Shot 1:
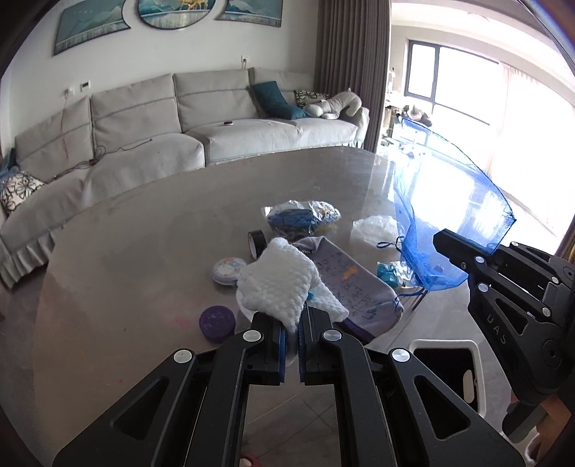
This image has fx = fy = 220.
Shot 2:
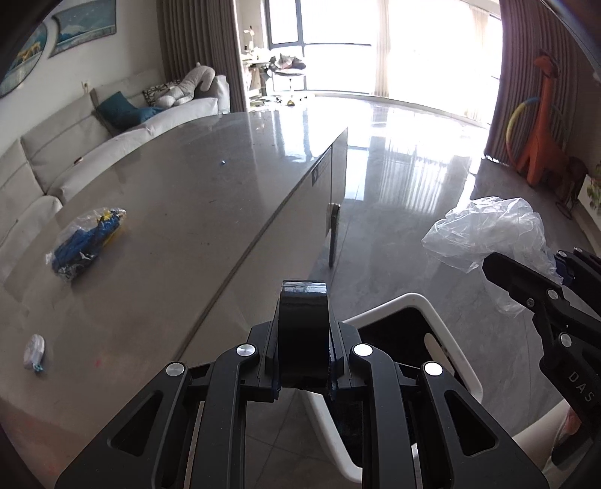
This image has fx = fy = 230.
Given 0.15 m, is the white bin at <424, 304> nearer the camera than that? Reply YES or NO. NO
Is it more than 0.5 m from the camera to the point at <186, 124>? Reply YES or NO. YES
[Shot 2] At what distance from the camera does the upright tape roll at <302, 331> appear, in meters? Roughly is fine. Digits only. 0.08
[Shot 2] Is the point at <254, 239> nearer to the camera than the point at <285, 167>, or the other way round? point at <254, 239>
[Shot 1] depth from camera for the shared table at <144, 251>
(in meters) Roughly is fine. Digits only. 0.35
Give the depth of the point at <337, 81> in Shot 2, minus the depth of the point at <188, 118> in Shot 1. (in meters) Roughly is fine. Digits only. 1.58
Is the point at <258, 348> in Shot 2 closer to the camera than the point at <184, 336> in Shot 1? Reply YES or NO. YES
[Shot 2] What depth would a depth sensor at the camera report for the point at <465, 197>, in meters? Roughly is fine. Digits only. 1.02
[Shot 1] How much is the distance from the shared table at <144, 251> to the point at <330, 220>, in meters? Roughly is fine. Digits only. 0.36
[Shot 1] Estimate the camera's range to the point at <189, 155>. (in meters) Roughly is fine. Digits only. 1.11
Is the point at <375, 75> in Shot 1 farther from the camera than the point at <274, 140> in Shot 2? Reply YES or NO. YES
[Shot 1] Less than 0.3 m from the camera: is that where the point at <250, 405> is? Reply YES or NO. YES
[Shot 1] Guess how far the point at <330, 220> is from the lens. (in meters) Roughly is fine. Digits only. 0.42
